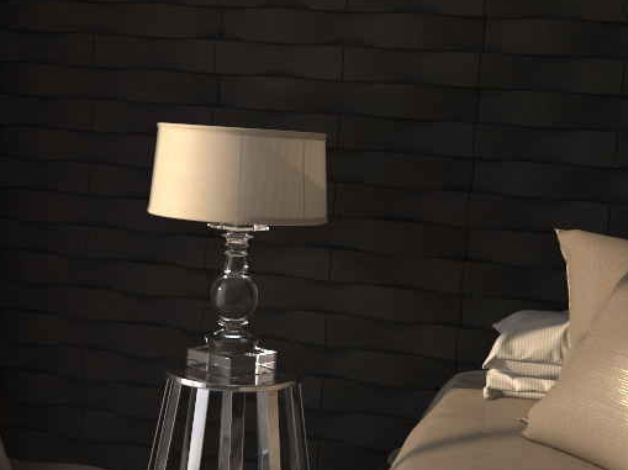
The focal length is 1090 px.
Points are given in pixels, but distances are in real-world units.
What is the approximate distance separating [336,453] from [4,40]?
167cm

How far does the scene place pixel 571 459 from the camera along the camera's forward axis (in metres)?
2.17

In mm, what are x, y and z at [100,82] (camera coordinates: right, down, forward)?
(-670, -479, 3465)

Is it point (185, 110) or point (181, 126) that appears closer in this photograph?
point (181, 126)

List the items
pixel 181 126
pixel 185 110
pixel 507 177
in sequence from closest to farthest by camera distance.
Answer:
pixel 181 126 → pixel 507 177 → pixel 185 110

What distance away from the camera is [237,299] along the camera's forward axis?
110 inches

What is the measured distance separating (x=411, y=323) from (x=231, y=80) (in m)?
0.92

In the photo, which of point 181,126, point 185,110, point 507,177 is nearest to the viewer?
point 181,126

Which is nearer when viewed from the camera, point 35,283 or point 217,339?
point 217,339

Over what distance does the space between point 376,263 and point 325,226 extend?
20cm

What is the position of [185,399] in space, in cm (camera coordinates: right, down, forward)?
(-41, 52, 346)

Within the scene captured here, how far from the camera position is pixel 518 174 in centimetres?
310

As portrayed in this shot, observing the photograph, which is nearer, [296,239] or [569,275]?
[569,275]

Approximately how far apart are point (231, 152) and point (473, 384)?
966 millimetres

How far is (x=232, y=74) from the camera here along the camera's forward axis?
333 cm

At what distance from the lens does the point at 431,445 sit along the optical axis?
2363 millimetres

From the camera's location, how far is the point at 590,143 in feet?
9.98

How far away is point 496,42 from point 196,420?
137 cm

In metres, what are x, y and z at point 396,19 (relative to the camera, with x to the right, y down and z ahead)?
(0.24, -0.62, 3.16)

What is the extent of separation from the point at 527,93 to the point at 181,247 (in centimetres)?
115

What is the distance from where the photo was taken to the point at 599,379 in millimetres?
2089

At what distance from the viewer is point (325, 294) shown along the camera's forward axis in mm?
3315

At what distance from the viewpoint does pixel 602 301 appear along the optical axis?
8.07 ft
